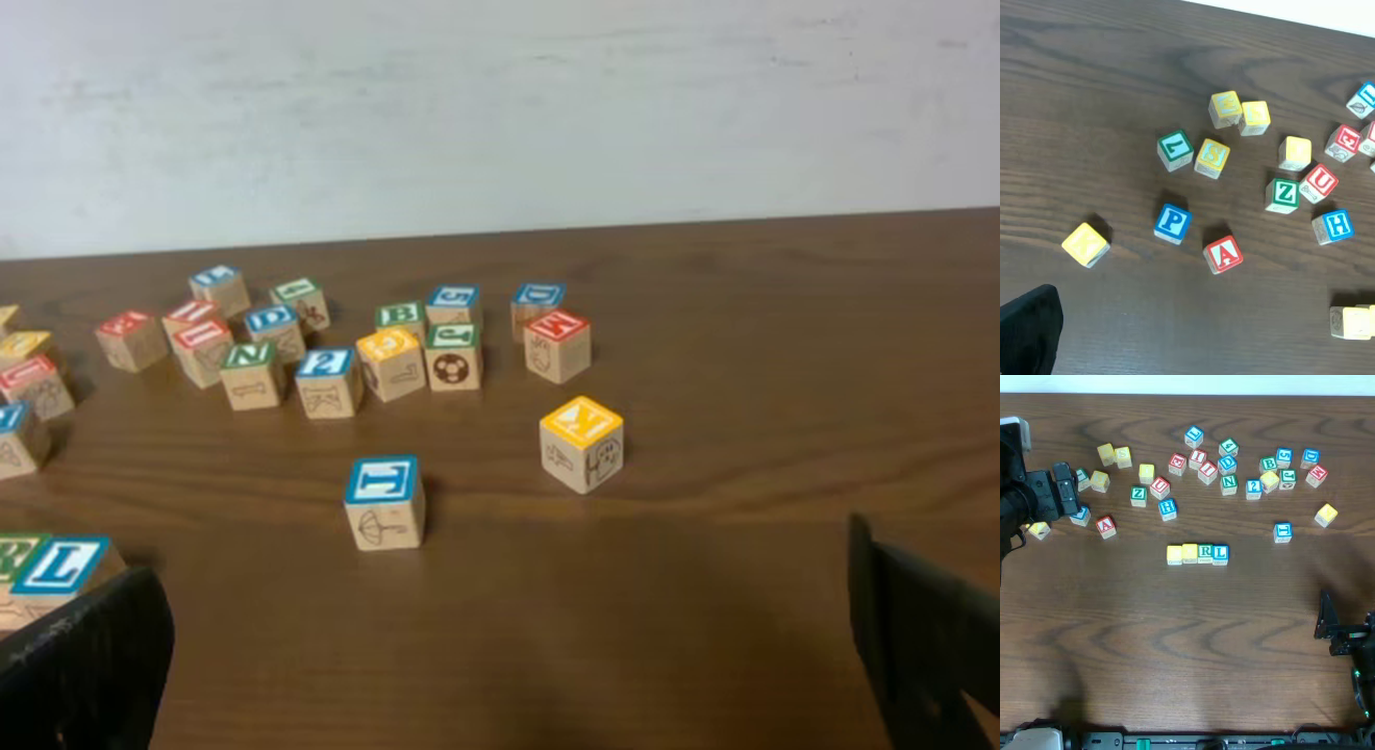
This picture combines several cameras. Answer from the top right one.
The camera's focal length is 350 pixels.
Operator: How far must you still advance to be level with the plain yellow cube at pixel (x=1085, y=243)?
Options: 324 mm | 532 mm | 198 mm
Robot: 198 mm
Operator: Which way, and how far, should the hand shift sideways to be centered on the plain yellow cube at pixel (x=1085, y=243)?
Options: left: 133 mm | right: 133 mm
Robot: left: 133 mm
